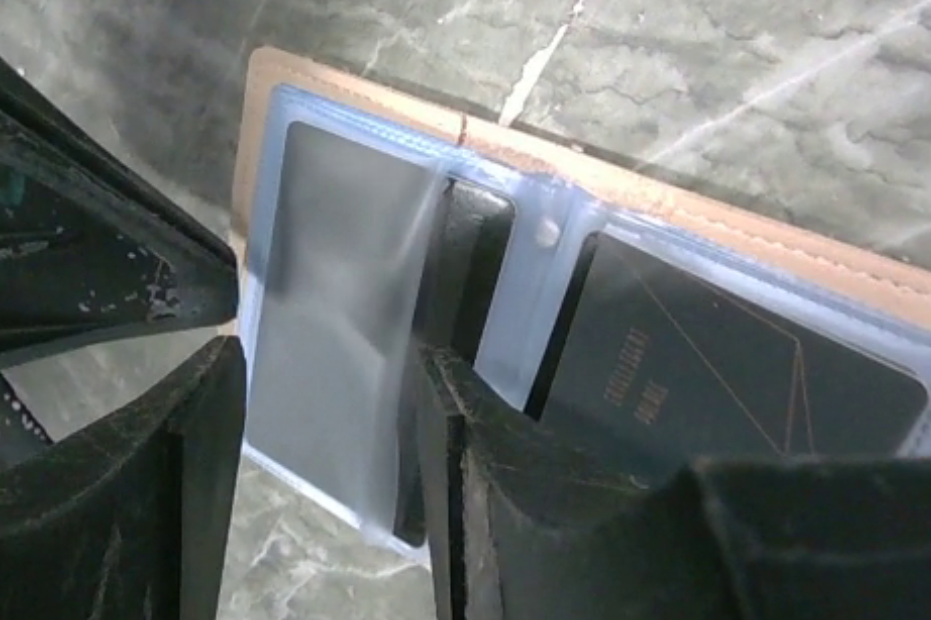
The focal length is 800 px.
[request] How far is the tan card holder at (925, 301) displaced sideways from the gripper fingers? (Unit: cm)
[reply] It's 8.7 centimeters to the right.
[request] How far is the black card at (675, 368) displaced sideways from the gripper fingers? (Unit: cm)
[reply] It's 5.7 centimeters to the right.
